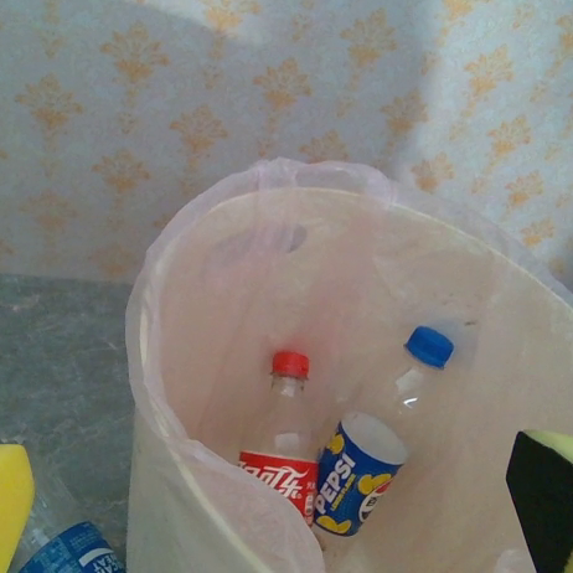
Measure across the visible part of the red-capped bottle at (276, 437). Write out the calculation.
Actual size ~ 5.1 cm
Edges: (246, 437), (311, 437)
Apparent size = 311 - 246 = 65 px
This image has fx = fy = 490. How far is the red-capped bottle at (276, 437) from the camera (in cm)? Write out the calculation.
Distance from the camera = focal length * actual size / apparent size = 490 * 5.1 / 65 = 38.4 cm
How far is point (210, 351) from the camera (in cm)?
35.2
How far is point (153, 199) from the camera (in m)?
0.55
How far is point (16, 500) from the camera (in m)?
0.09
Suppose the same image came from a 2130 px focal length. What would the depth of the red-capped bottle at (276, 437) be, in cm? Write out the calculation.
Distance from the camera = focal length * actual size / apparent size = 2130 * 5.1 / 65 = 167.1 cm
